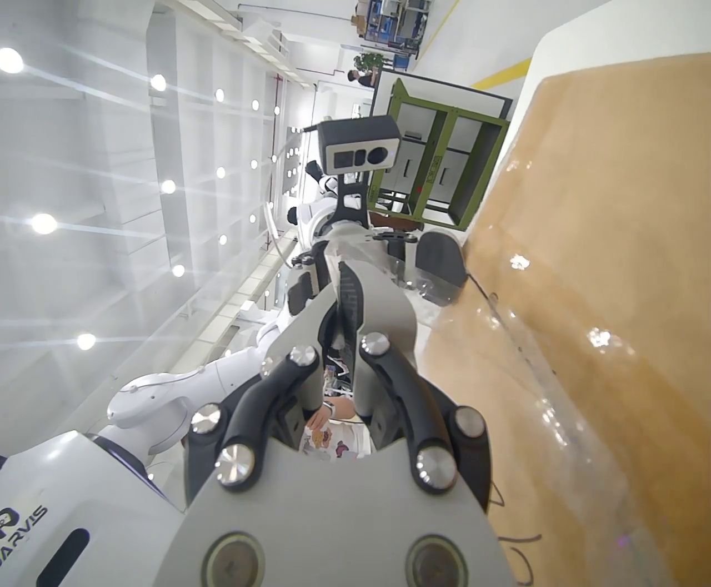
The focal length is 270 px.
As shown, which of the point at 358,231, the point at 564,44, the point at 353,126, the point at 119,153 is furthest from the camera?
the point at 119,153

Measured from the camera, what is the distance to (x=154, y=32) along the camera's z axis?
3.87 metres

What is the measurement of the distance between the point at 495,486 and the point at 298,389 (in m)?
0.11

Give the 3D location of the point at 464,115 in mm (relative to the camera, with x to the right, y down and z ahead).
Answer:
(615, -856, 1330)

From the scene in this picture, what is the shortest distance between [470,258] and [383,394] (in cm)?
14.3

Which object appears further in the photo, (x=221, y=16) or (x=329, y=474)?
(x=221, y=16)

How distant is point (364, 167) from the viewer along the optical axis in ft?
0.75

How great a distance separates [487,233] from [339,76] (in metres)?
7.44

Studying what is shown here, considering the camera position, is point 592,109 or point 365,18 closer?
point 592,109

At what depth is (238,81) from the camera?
18.135ft

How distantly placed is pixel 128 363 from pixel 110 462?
18.545ft

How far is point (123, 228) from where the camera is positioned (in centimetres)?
410.6

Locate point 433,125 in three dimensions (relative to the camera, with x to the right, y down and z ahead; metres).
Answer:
(0.510, -0.908, 1.518)

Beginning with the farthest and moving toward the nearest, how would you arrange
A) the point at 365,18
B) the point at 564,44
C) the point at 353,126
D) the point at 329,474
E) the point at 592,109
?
the point at 365,18, the point at 564,44, the point at 353,126, the point at 592,109, the point at 329,474

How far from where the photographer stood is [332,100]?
617.7cm

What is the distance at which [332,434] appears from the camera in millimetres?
934

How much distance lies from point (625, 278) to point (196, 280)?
642.9 centimetres

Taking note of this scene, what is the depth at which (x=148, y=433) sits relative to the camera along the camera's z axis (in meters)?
0.44

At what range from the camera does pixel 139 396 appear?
452 mm

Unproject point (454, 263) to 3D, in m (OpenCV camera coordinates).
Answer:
(0.079, -0.012, 0.193)

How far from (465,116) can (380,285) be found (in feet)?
5.30

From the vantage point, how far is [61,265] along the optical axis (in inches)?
135.57
